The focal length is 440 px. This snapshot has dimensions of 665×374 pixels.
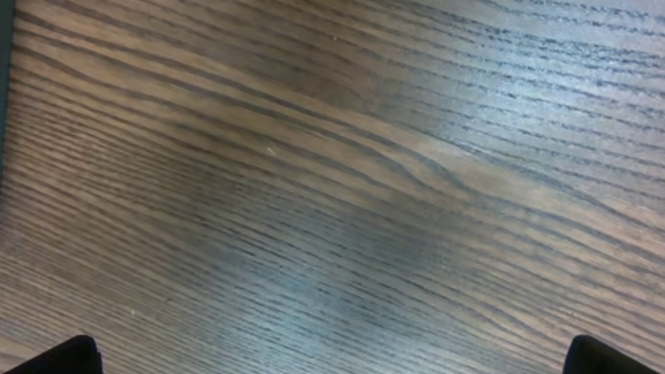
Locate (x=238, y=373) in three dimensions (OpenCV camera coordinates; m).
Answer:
(-0.044, 0.087, 0.199)

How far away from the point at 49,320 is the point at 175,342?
66 millimetres

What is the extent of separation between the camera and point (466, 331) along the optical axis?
179 mm

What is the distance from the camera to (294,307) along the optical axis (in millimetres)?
187

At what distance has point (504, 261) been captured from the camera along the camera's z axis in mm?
170

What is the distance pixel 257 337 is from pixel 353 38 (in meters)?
0.13

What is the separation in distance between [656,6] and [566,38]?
0.03 meters

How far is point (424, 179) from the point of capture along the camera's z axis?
0.17 m

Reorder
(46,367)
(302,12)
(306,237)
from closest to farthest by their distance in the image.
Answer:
(46,367) → (302,12) → (306,237)

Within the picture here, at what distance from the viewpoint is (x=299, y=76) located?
164 millimetres

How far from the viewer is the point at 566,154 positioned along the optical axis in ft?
0.52

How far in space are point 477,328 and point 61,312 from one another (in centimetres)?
19.2

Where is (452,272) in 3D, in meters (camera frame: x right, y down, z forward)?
(0.048, 0.034, 0.174)

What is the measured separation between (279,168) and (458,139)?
69 millimetres

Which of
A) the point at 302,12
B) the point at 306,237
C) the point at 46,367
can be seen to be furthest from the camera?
the point at 306,237

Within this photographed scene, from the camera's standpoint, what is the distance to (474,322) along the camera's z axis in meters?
0.18

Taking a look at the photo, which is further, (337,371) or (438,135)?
(337,371)

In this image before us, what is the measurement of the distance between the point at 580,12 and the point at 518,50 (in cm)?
2.2

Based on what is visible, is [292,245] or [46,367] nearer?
[46,367]

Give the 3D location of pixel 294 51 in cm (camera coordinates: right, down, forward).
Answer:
(-1.4, -4.9, 16.2)

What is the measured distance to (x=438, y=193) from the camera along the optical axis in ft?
0.55

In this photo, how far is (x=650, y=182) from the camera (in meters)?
0.16
